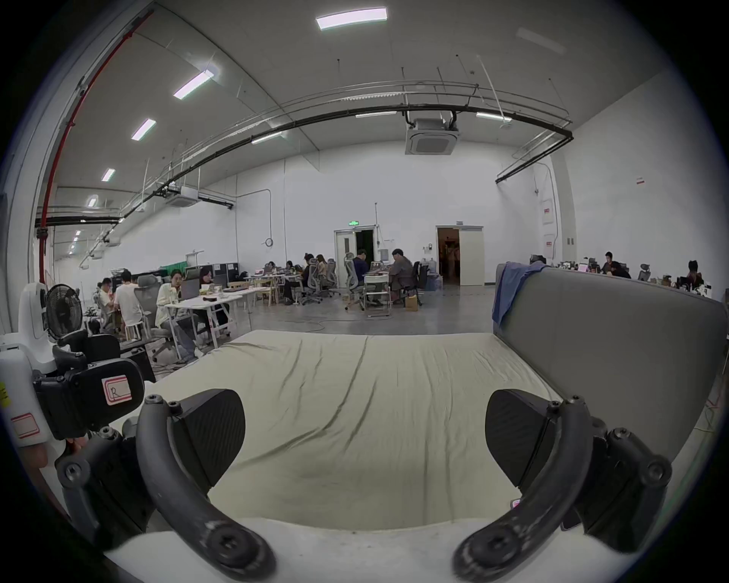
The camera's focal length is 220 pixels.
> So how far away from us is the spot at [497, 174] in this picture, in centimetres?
611.5
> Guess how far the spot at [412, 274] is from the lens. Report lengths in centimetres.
449.8
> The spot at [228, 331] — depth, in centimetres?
299.4
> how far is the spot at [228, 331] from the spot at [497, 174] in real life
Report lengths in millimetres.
9114
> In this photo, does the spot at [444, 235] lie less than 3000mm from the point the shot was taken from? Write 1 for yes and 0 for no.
0
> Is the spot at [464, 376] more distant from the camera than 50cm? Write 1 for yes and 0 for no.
1
